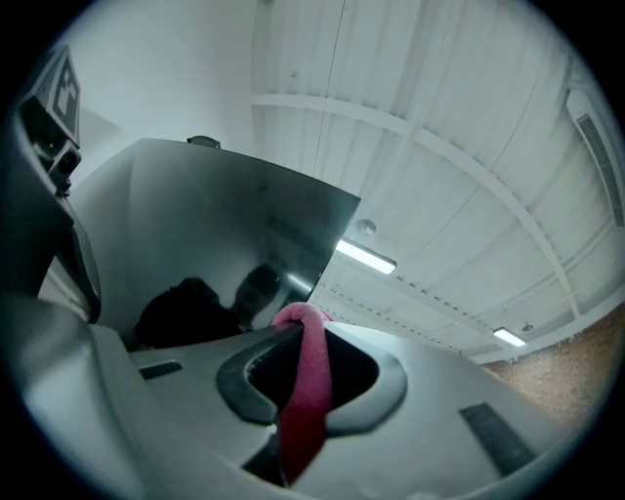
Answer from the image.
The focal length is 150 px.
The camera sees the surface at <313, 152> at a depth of 135 centimetres.
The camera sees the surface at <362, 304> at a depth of 306 centimetres.
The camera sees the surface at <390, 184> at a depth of 121 centimetres.
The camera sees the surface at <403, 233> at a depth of 148 centimetres.
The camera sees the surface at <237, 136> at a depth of 115 centimetres.
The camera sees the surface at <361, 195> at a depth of 144 centimetres.
